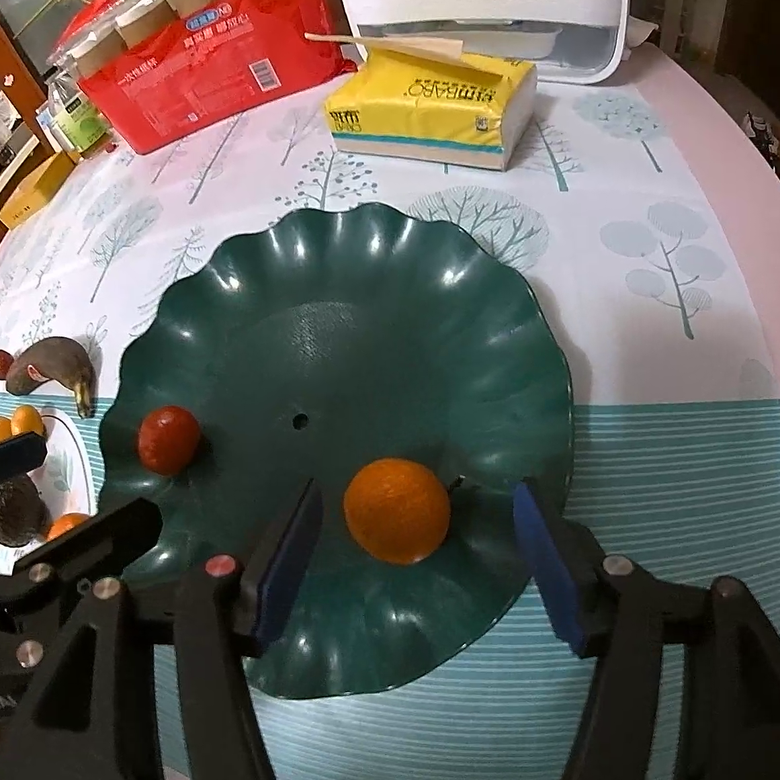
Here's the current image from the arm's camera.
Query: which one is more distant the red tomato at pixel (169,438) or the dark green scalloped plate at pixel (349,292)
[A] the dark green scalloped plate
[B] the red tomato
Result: A
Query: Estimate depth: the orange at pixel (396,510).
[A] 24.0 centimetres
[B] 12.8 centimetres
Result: B
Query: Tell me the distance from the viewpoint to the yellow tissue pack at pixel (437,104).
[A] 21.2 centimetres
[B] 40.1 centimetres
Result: A
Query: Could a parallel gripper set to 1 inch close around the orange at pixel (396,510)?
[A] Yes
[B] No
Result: B
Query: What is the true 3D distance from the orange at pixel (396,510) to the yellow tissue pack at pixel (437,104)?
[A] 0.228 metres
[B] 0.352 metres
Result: A
